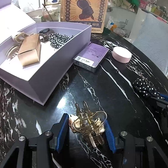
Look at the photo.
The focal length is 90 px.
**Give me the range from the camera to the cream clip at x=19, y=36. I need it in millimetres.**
194

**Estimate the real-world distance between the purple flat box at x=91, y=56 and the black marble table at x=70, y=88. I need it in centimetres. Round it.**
8

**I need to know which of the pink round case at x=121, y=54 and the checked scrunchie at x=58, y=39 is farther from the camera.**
checked scrunchie

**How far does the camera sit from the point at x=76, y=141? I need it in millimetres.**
104

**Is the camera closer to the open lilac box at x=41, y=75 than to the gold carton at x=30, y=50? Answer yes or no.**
yes

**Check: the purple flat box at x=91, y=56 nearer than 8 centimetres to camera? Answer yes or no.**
no

